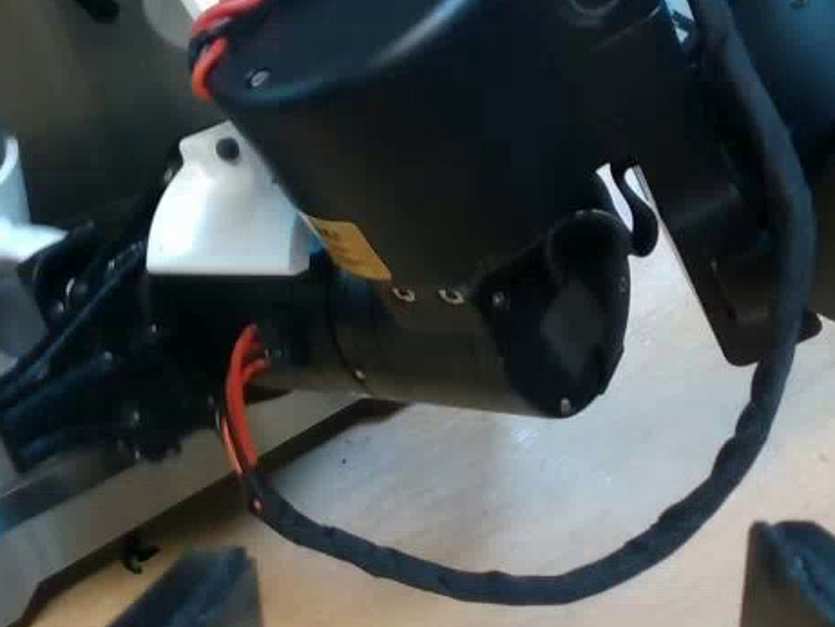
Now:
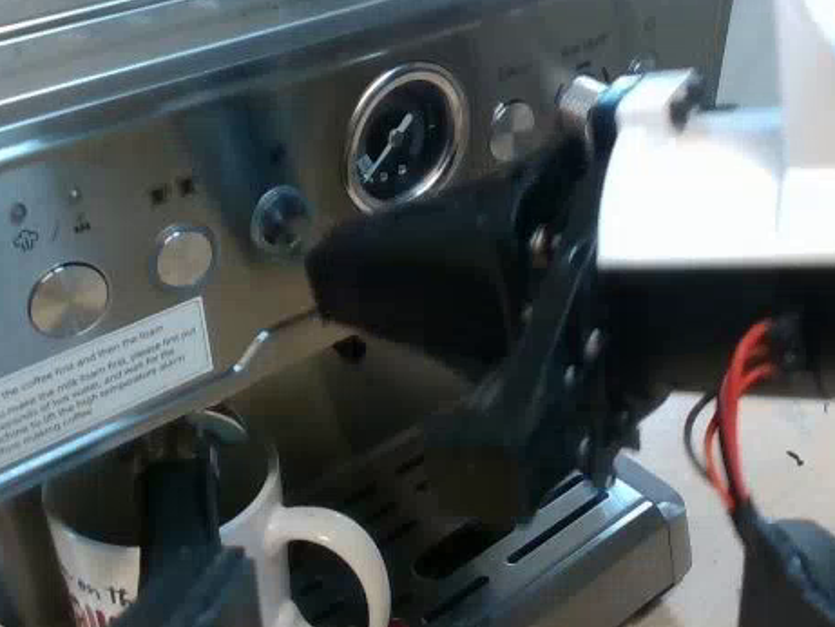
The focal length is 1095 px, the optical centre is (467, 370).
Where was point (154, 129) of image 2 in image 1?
out of view
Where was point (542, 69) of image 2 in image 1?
out of view
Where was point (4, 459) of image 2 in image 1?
out of view
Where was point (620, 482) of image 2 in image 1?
hidden
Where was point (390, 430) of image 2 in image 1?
hidden
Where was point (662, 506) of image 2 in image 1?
hidden
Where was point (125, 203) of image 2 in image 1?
out of view
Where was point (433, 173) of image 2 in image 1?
out of view
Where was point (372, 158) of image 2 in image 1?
out of view
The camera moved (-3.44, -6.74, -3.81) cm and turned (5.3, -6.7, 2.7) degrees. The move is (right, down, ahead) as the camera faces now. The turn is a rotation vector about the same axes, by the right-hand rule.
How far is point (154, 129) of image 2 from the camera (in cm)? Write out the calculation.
In image 1: out of view, so can't triangulate
Depth by eye: about 25.2 cm
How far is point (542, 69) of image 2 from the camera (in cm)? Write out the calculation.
In image 1: out of view, so can't triangulate
Depth by eye: about 33.5 cm
